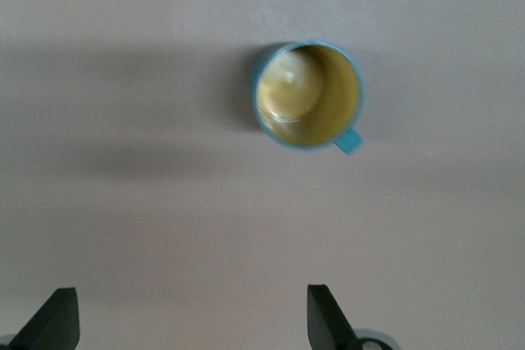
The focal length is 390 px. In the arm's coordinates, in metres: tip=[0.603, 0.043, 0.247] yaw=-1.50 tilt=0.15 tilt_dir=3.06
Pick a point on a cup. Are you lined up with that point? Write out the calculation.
Cup: at (307, 92)
Going straight down, the gripper lands at: (211, 147)
Error right in the picture ≈ 0.095 m
Error up in the picture ≈ 0.055 m
Picture right, in the arm's axes = (cos(yaw), sin(yaw)) = (cos(-1.50), sin(-1.50)) = (0.071, -0.997)
Picture up, in the arm's axes = (-sin(yaw), cos(yaw)) = (0.997, 0.071)
Move = error right * picture right + error up * picture up = 0.095 * (0.071, -0.997) + 0.055 * (0.997, 0.071) = (0.062, -0.091) m
Goal = tip + move = (0.603, 0.043) + (0.062, -0.091) = (0.665, -0.048) m
Length of the move = sqrt(0.062^2 + (-0.091)^2) = 0.110 m
Lined up (within 0.02 m)? 0.110 >= 0.02, so no
